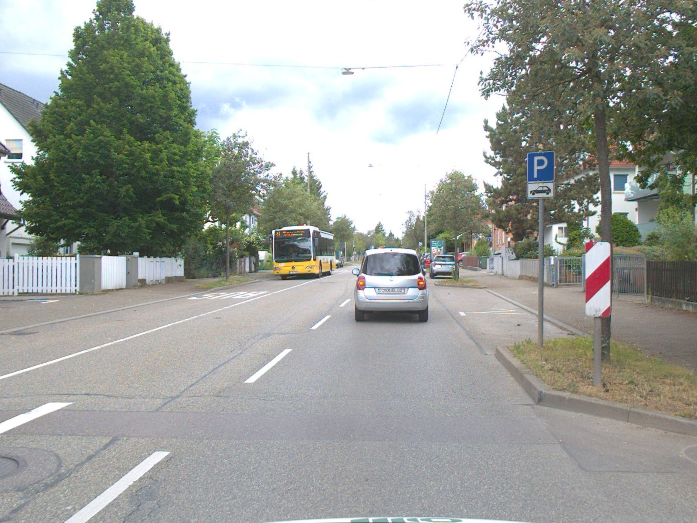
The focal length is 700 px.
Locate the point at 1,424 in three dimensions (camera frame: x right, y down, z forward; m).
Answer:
(-3.08, 1.38, 6.36)

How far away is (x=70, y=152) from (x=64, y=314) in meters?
11.5

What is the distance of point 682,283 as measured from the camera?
17028mm

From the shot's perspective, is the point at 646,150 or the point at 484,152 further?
the point at 484,152

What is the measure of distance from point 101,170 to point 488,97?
2389cm

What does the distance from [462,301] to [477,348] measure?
10.7 metres

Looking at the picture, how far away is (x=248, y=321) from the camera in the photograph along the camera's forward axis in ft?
50.1

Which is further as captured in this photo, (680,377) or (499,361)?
(499,361)

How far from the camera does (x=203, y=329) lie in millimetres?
14173

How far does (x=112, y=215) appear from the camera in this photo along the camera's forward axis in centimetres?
2895

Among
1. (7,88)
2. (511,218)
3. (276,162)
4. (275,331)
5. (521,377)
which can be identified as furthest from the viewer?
(7,88)

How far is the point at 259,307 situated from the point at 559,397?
42.4 ft

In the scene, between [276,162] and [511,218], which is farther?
[511,218]

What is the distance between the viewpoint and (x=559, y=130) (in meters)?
9.83

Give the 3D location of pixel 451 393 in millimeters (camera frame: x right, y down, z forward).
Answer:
(1135, 1382, 7721)

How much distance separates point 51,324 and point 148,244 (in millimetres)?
15905

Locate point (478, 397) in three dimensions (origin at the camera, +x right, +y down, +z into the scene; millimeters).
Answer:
(1408, 1406, 7582)

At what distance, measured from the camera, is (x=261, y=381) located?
842 cm

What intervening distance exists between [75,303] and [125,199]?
9313 millimetres

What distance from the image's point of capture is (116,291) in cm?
2599

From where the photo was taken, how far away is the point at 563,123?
10.0m

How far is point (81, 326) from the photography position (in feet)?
50.1

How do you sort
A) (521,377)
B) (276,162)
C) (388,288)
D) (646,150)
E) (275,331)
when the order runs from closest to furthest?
1. (521,377)
2. (646,150)
3. (275,331)
4. (388,288)
5. (276,162)
